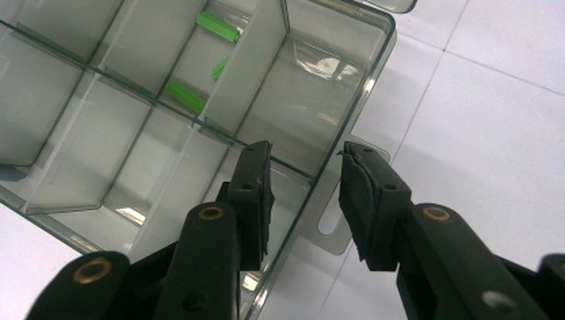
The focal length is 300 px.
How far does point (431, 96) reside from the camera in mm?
140

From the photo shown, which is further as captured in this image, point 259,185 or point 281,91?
point 281,91

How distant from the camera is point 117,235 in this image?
0.501ft

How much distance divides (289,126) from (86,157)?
3.70 inches

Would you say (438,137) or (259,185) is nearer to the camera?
(259,185)

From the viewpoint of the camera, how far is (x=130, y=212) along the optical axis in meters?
0.152

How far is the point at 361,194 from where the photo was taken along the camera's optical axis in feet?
0.269

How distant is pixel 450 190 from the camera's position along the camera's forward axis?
13.5 cm

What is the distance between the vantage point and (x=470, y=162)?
0.444 ft

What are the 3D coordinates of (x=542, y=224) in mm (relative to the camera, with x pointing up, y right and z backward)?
(-28, 115, -129)

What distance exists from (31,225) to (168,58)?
0.388ft

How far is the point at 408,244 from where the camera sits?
0.221 ft

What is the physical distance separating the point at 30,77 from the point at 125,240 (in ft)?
0.299

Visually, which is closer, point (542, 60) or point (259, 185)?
point (259, 185)

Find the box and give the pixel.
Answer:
[199, 99]

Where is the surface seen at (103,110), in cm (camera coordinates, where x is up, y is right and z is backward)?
(2.2, -7.8, -12.8)

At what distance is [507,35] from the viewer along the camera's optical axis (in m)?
0.139
